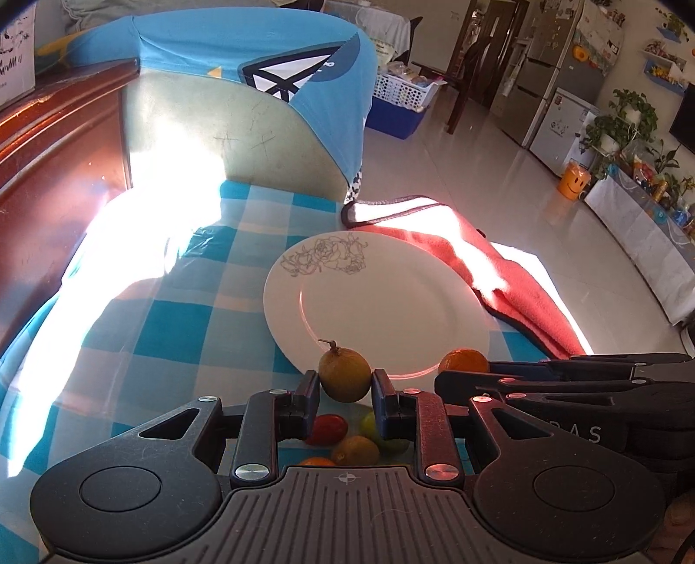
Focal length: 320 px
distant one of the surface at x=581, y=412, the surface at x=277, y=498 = surface at x=581, y=412
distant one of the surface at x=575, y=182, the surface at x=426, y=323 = surface at x=575, y=182
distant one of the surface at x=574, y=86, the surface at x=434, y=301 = surface at x=574, y=86
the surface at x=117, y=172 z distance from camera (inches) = 12.6
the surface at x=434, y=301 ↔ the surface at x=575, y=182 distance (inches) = 90.7
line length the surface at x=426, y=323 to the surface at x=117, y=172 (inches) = 16.5
